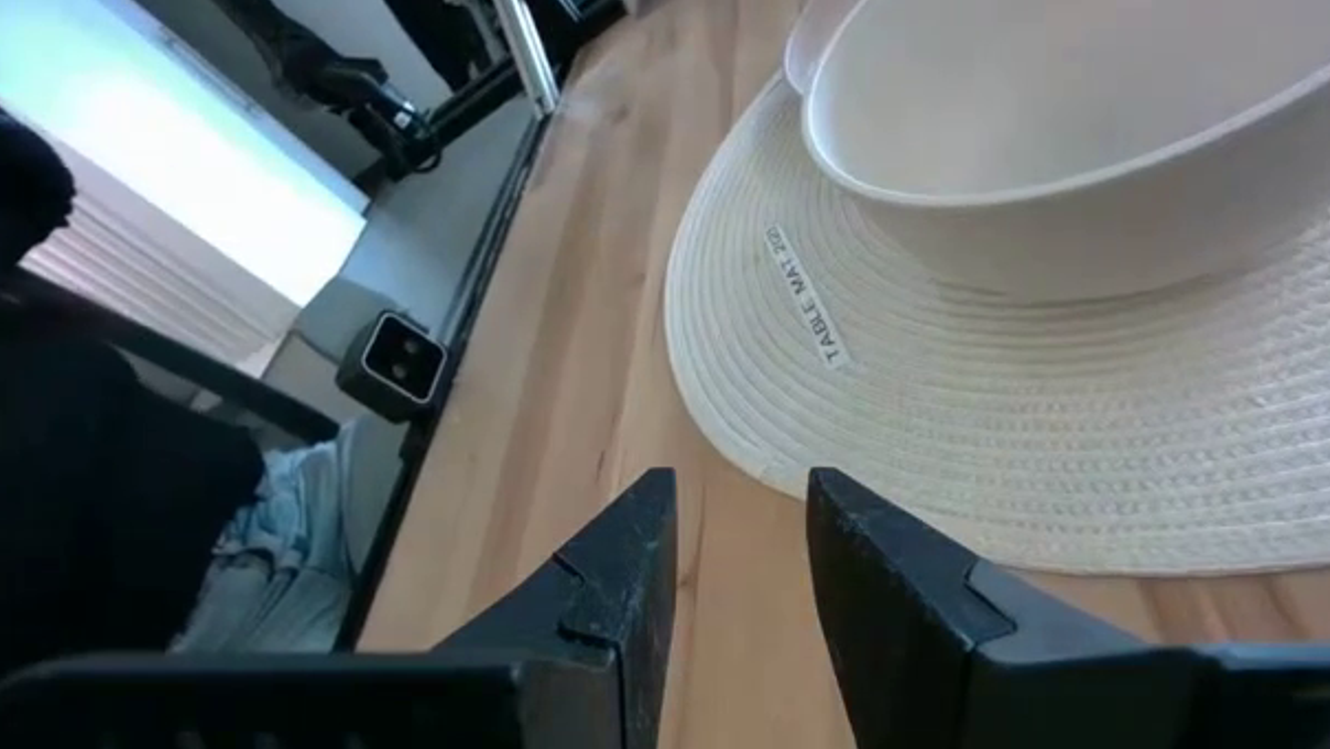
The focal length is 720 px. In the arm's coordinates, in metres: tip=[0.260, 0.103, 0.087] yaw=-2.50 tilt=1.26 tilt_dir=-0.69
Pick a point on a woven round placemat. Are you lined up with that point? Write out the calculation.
Woven round placemat: at (1135, 410)
Where the gripper would land if lowered vertically: (980, 712)
Offset right in the image: about 0.058 m
Offset up in the image: about 0.059 m
Image right, in the arm's axes = (cos(yaw), sin(yaw)) = (cos(-2.50), sin(-2.50)) = (-0.801, -0.598)
Image up, in the arm's axes = (-sin(yaw), cos(yaw)) = (0.598, -0.801)
Move = offset right * image right + offset up * image up = 0.058 * (-0.801, -0.598) + 0.059 * (0.598, -0.801) = (-0.011, -0.082) m
Target = tip + move = (0.260, 0.103) + (-0.011, -0.082) = (0.249, 0.021) m
Length of the move = sqrt((-0.011)^2 + (-0.082)^2) = 0.083 m
Lined up (within 0.02 m)? 0.083 >= 0.02, so no
